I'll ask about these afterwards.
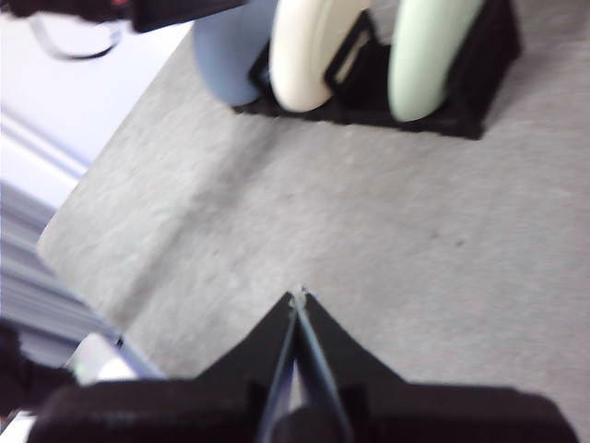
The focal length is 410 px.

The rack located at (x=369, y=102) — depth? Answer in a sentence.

Seen from the camera, the rack located at (x=369, y=102) lies at a depth of 502 mm.

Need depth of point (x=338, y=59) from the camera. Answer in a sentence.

From the viewpoint of this photo, point (x=338, y=59) is 469 mm away.

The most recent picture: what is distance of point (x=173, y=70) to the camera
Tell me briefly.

Point (x=173, y=70) sits 901 mm from the camera.

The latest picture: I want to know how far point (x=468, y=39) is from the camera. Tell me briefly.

The picture puts point (x=468, y=39) at a depth of 373 mm.

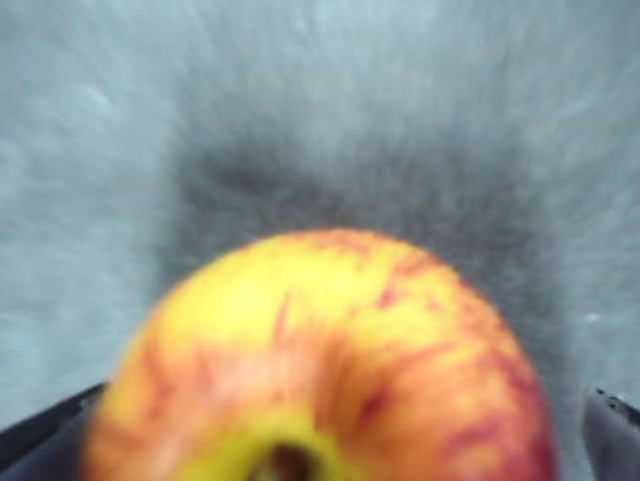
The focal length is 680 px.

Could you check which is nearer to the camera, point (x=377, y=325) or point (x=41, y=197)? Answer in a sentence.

Looking at point (x=377, y=325) and point (x=41, y=197), what sits nearer the lens is point (x=377, y=325).

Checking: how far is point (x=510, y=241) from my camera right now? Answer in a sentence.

Relative to the camera, point (x=510, y=241) sits at a depth of 151 mm.

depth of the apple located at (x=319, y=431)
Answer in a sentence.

The picture puts the apple located at (x=319, y=431) at a depth of 87 mm.

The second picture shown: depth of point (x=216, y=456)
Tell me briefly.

From the lens, point (x=216, y=456) is about 88 mm away.

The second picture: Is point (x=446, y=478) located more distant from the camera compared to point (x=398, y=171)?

Nope

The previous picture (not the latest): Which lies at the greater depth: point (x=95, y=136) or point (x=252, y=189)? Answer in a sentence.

Ranking point (x=95, y=136) and point (x=252, y=189) by depth, the farther comes out as point (x=95, y=136).

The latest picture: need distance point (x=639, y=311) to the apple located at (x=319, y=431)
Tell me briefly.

Straight-line distance, point (x=639, y=311) to the apple located at (x=319, y=431): 92 mm.

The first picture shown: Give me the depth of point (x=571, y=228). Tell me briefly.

Point (x=571, y=228) sits 330 mm from the camera.

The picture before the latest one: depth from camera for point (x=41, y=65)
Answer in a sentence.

From where the picture was taken, point (x=41, y=65) is about 1174 mm away.

